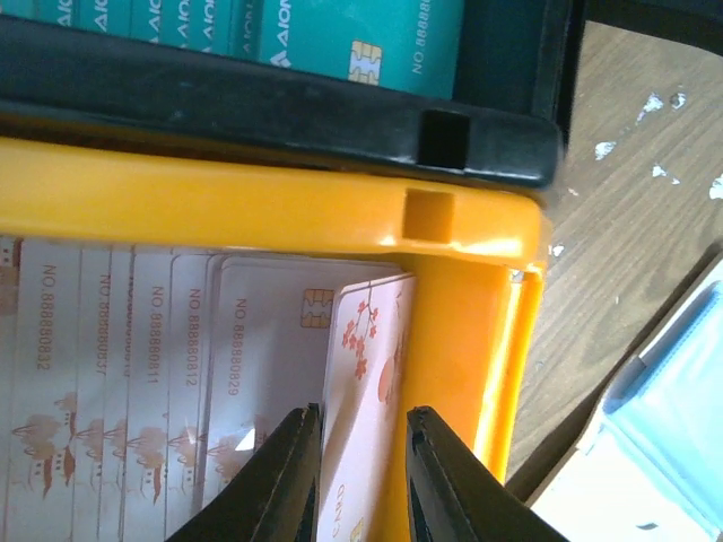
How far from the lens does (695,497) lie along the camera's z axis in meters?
0.185

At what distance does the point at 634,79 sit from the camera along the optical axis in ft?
0.501

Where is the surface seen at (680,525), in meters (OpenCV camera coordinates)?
(0.137, 0.107, 0.188)

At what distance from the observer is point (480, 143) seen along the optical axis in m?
0.059

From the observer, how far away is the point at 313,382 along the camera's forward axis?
12.3 centimetres

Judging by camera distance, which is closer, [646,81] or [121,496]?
[121,496]

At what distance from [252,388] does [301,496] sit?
0.155ft

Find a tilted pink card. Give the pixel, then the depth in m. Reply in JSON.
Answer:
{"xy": [367, 350], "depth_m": 0.105}

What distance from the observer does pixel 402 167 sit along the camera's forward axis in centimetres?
5.7

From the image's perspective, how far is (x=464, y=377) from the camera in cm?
11.6

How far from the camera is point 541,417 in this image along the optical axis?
0.168m

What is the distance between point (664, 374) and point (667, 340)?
0.013m

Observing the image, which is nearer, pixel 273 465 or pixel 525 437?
pixel 273 465

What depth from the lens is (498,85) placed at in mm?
107

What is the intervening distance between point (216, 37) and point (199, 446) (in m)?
0.105

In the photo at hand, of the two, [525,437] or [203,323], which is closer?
[203,323]

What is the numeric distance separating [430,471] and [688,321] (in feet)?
0.504

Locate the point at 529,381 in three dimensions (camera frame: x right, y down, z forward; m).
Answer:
(0.063, 0.039, 0.163)
